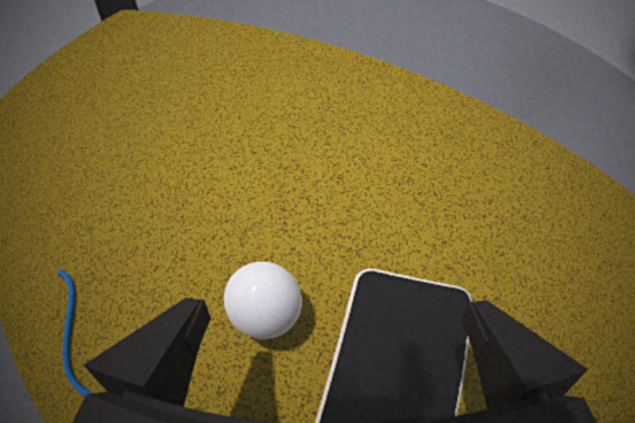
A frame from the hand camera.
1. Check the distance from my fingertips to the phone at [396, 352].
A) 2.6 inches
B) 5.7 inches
A)
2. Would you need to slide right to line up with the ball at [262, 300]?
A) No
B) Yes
A)
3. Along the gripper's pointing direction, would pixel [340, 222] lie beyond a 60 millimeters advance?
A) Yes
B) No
A)
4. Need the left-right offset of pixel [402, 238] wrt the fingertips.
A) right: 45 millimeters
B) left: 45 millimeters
A)
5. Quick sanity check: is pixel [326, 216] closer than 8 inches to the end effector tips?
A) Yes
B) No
A)
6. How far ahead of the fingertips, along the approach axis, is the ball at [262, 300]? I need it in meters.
0.020 meters
